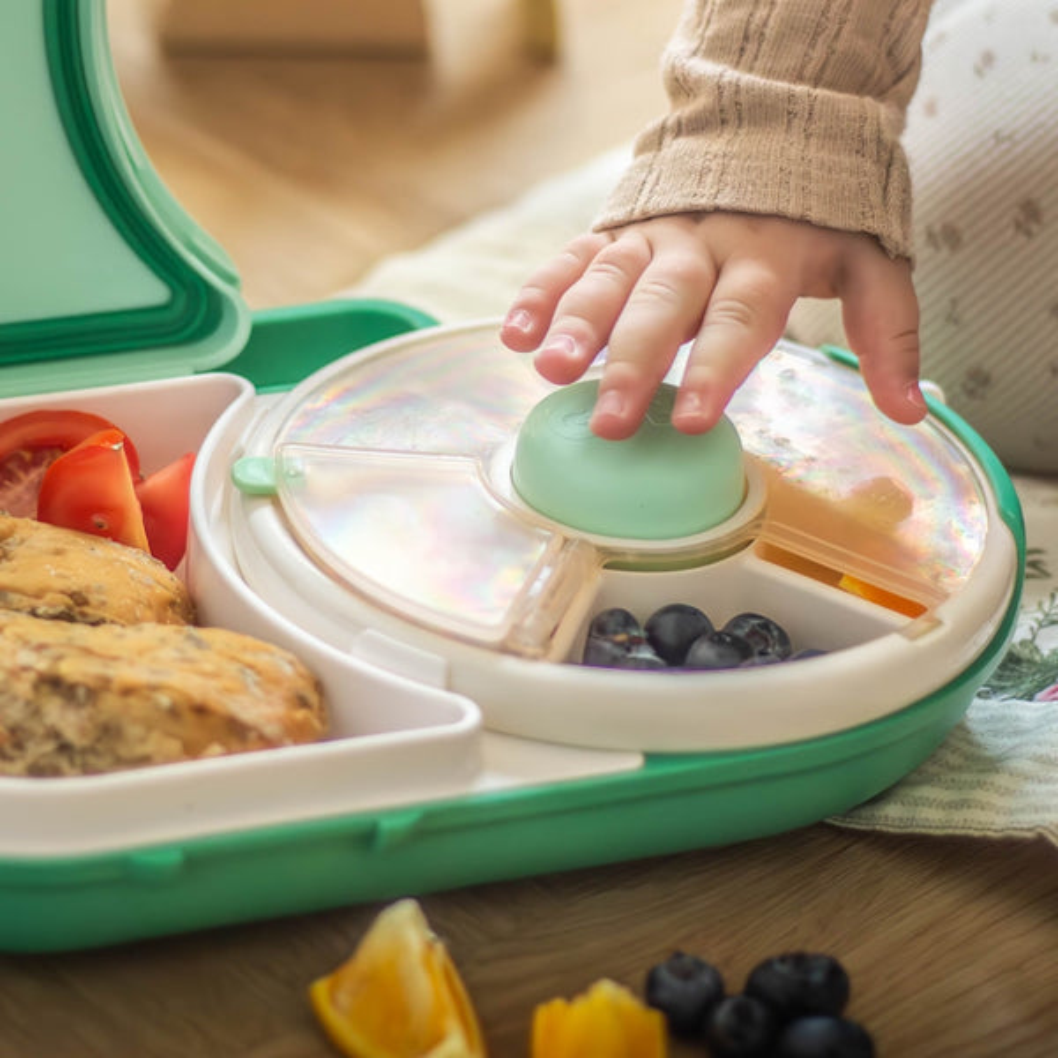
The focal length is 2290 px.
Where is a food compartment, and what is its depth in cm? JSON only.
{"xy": [750, 595], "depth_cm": 43.1}
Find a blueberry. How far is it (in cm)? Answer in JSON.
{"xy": [799, 984], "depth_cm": 37.6}
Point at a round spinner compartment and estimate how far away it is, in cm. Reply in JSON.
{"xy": [531, 586], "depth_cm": 41.6}
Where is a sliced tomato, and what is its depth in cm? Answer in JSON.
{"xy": [94, 491], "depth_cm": 43.8}
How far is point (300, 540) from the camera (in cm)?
42.9
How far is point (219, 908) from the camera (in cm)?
38.4
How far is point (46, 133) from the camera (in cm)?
47.6
